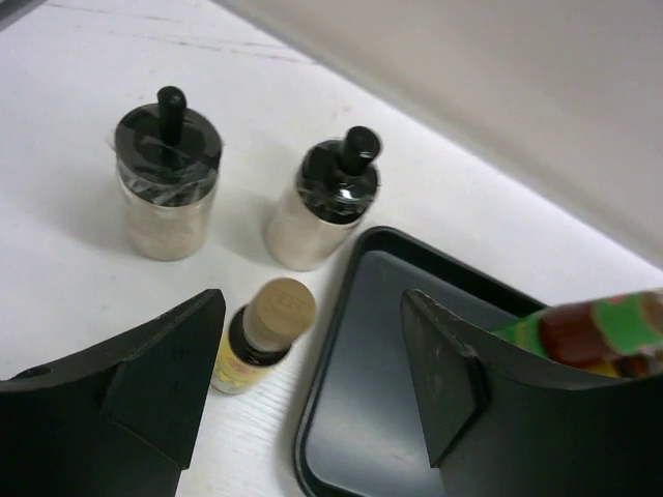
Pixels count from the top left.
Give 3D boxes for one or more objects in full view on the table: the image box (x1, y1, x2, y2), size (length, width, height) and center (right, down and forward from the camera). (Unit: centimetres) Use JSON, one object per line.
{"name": "small bottle with cork", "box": [114, 87, 223, 261], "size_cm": [5.8, 5.3, 14.6], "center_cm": [-10.9, -4.1, 26.6]}

